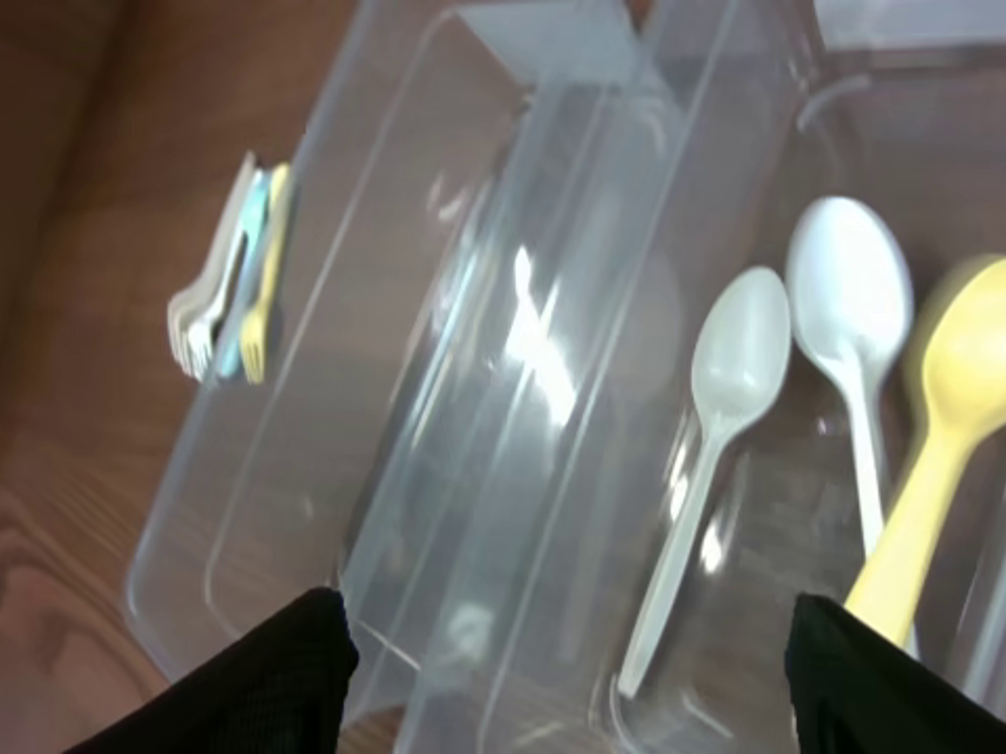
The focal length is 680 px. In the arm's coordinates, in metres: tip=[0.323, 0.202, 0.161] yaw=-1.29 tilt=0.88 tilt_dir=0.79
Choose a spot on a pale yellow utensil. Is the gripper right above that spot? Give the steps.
Pale yellow utensil: pixel (981, 355)
Where the gripper would land: (816, 605)
Gap right in the picture ≈ 0.061 m
Gap up in the picture ≈ 0.071 m
Picture right, in the arm's axes = (cos(yaw), sin(yaw)) = (cos(-1.29), sin(-1.29)) = (0.277, -0.961)
Picture up, in the arm's axes = (-sin(yaw), cos(yaw)) = (0.961, 0.277)
Move = gap right × picture right + gap up × picture up = 0.061 × (0.277, -0.961) + 0.071 × (0.961, 0.277) = (0.085, -0.039) m
Target = tip + move = (0.323, 0.202) + (0.085, -0.039) = (0.408, 0.163) m
Distance to move = √(0.085² + (-0.039)²) = 0.094 m
Lined up (within 0.02 m)? 0.094 ≥ 0.02, so no
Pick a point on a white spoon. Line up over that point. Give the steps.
White spoon: pixel (738, 363)
Where the gripper would land: (816, 605)
Gap right in the picture ≈ -0.017 m
Gap up in the picture ≈ 0.087 m
Picture right, in the arm's axes = (cos(yaw), sin(yaw)) = (cos(-1.29), sin(-1.29)) = (0.277, -0.961)
Picture up, in the arm's axes = (-sin(yaw), cos(yaw)) = (0.961, 0.277)
Move = gap right × picture right + gap up × picture up = -0.017 × (0.277, -0.961) + 0.087 × (0.961, 0.277) = (0.079, 0.040) m
Target = tip + move = (0.323, 0.202) + (0.079, 0.040) = (0.402, 0.242) m
Distance to move = √(0.079² + 0.040²) = 0.089 m
Lined up to begin with (within 0.02 m)? 0.089 ≥ 0.02, so no
